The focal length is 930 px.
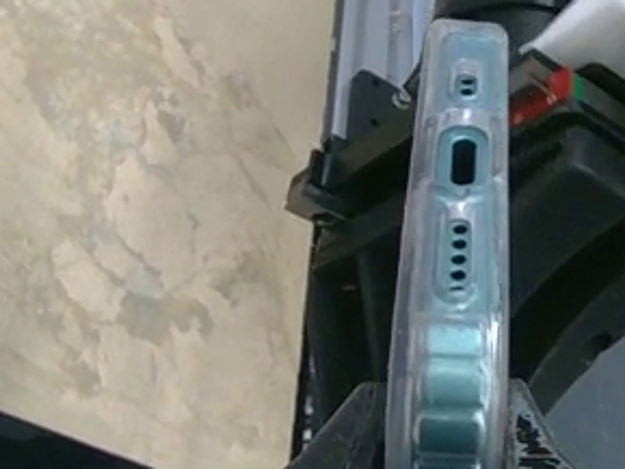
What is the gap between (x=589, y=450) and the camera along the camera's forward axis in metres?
0.585

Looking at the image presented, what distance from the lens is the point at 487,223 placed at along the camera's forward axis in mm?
101

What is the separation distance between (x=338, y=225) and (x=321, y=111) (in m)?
0.383

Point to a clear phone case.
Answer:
[450,275]

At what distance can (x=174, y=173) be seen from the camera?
0.522m

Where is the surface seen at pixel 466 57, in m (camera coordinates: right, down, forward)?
(0.020, -0.023, 0.119)

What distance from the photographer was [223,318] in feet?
1.598

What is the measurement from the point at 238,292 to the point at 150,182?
74 mm

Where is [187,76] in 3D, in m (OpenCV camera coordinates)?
(-0.070, -0.092, 0.570)

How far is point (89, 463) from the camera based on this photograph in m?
0.397

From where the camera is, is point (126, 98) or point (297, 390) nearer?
point (297, 390)

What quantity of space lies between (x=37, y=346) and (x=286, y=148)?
0.710 feet

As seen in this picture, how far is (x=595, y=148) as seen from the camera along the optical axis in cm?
18.4

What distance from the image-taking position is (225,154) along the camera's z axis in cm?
55.4

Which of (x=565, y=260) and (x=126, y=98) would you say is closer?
(x=565, y=260)

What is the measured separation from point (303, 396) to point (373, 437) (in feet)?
1.246

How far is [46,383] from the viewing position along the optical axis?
0.417 meters
